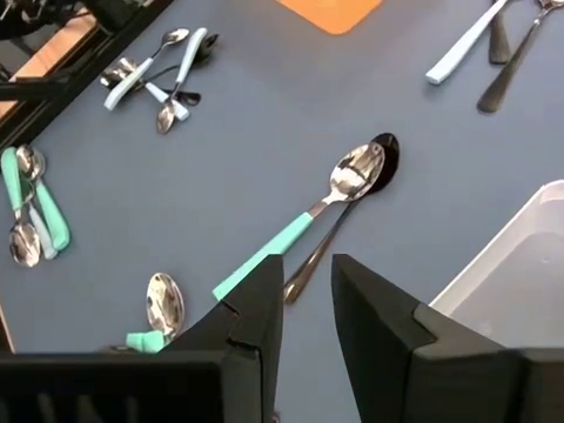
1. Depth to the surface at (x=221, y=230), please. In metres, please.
0.376
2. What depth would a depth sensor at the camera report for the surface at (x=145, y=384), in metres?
0.034
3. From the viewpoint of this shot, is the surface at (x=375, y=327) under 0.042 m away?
Nope.
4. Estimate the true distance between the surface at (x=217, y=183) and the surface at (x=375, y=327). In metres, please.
0.340
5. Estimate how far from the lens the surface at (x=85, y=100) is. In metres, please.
0.550
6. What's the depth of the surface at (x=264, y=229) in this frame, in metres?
0.358
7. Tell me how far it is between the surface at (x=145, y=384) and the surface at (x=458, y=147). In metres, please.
0.338
